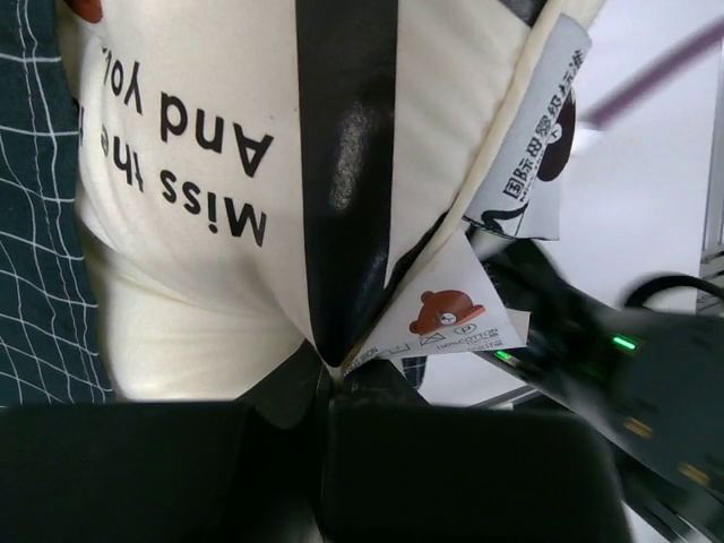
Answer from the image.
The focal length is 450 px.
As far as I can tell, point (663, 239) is 20.9in from the camera.
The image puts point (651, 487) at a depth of 8.3in.
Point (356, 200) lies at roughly 3.6in from the camera.
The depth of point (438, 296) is 4.0in.
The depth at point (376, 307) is 3.9in.
